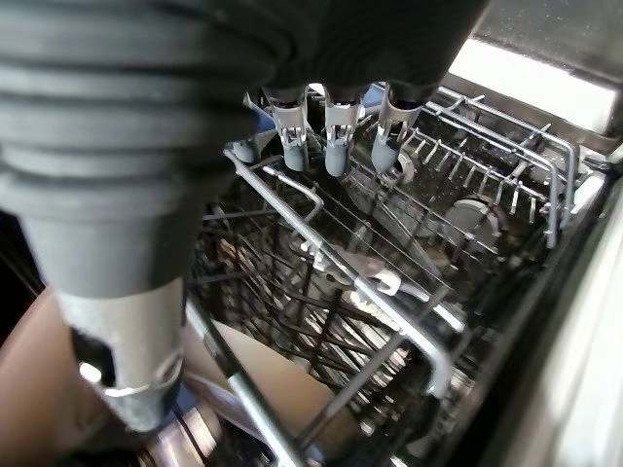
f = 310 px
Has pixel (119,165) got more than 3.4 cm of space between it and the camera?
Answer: Yep.
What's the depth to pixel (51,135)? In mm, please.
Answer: 43 mm.
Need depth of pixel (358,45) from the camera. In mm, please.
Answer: 63 mm.
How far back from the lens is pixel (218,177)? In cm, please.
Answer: 5.7 cm.
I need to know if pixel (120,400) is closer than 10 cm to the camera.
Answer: Yep.
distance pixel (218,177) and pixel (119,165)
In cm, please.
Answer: 1.6 cm.
